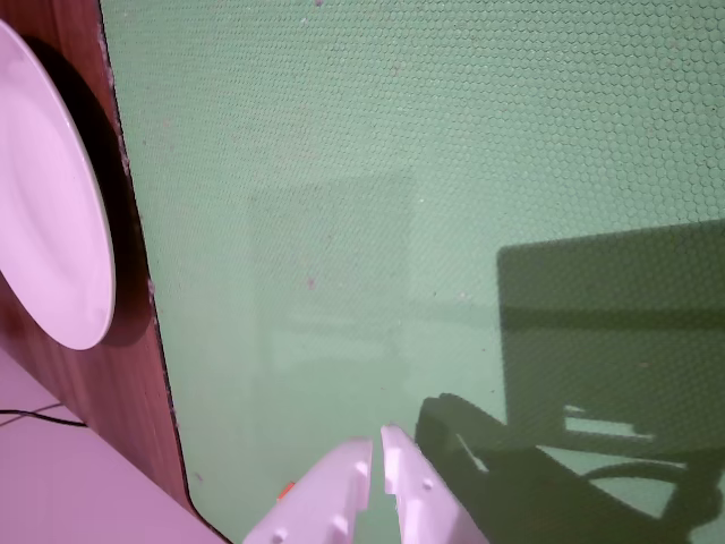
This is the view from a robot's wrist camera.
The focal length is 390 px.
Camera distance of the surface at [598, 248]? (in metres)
0.083 m
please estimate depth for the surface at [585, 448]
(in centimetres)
9.8 cm
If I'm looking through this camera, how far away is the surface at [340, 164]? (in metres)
0.114 m
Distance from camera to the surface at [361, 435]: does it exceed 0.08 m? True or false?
True
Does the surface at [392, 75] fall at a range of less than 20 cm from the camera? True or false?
True
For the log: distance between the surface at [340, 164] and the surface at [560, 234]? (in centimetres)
6.0 cm
